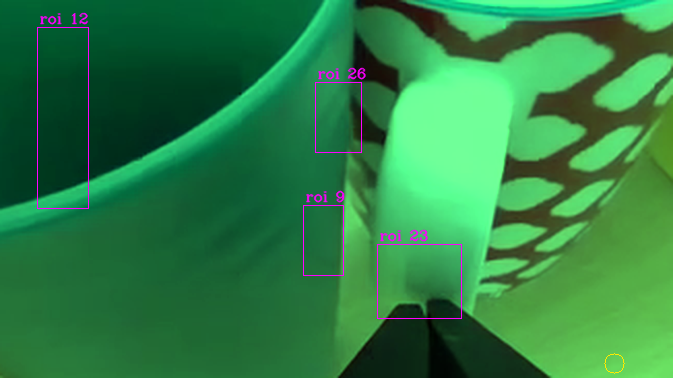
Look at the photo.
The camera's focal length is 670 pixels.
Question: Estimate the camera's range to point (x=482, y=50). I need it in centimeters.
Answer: roughly 10.2cm

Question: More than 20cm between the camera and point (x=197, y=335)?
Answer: no

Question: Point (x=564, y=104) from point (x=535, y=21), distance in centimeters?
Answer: roughly 1.9cm

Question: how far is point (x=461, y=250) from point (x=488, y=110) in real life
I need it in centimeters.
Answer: roughly 2.3cm

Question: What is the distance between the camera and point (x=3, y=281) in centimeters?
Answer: roughly 6.7cm

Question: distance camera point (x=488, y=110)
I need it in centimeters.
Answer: roughly 10.4cm

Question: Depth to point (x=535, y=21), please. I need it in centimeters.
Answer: roughly 9.7cm

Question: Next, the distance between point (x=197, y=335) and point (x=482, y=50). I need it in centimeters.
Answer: roughly 5.9cm

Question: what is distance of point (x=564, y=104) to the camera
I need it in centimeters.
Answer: roughly 11.0cm

